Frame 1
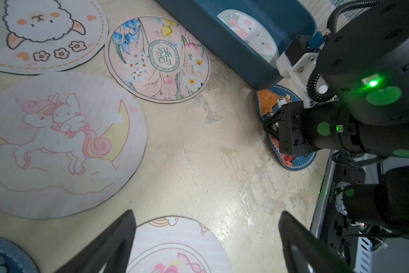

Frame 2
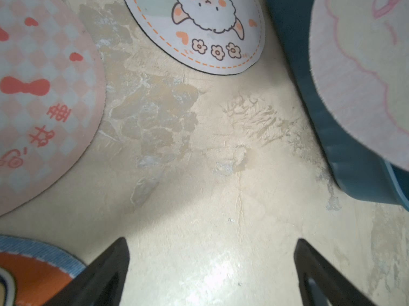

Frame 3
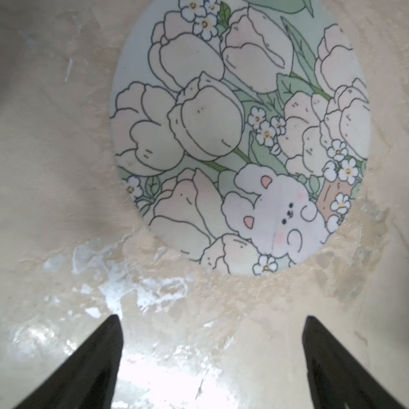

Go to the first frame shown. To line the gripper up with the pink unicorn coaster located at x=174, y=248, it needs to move 1.8 inches left.
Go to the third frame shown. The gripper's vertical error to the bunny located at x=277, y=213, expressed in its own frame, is 0.5 inches up.
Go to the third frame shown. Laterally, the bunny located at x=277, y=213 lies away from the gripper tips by 1.5 inches right.
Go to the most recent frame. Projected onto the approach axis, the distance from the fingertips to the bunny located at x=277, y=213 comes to 2.6 inches.
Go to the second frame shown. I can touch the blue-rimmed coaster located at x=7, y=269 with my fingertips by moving 4.6 inches left, 0.6 inches down and 0.0 inches back.
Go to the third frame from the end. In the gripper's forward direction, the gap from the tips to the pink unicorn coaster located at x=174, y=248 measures 1.8 inches.
